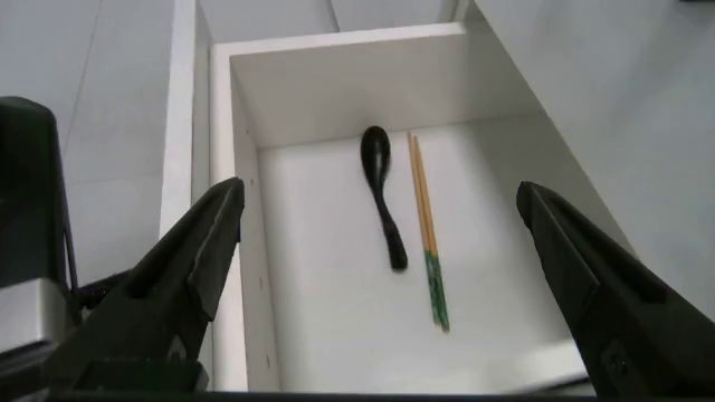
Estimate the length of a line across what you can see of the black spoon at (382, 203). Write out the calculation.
Physical size ≈ 16.1 cm
Edge pixels: (371, 127), (393, 269)
Size in the image = √((393 − 371)² + (269 − 127)²) = 144 px
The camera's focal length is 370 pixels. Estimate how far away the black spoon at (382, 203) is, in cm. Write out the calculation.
Depth = focal length × physical size ÷ size in the image = 370 × 16.1 ÷ 144 = 41.4 cm
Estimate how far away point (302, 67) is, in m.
0.33
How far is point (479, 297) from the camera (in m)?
0.35
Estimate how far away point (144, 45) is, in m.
1.06
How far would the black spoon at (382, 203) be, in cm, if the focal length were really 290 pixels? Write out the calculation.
Depth = focal length × physical size ÷ size in the image = 290 × 16.1 ÷ 144 = 32.4 cm
